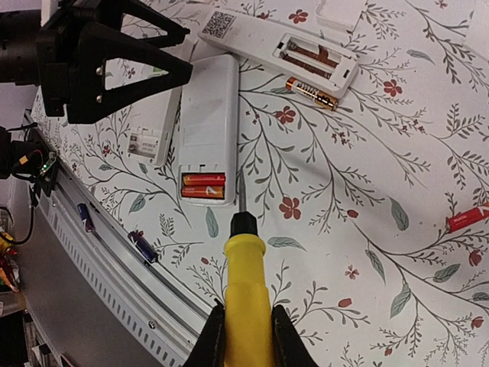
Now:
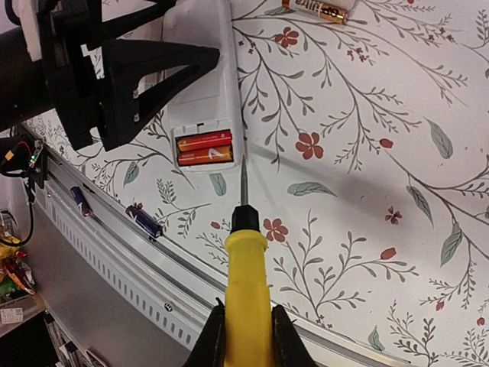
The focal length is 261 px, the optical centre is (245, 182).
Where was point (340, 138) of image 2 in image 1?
[315, 205]
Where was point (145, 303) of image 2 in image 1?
[130, 319]
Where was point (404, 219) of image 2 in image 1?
[361, 276]
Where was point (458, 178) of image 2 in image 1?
[411, 247]
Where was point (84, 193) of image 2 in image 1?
[89, 211]
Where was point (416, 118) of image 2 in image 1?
[380, 195]
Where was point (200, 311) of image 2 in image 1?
[180, 333]
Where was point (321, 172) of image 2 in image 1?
[296, 230]
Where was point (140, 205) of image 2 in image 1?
[141, 232]
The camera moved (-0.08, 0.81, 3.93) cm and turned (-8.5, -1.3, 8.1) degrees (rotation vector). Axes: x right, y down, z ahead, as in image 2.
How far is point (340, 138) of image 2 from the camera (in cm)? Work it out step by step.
Match in image 1: (315, 205)
Lens distortion: too large to triangulate
Depth by eye: about 15.1 cm
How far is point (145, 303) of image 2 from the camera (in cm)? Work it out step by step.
Match in image 1: (130, 319)
Lens distortion: too large to triangulate
Depth by eye: about 26.4 cm
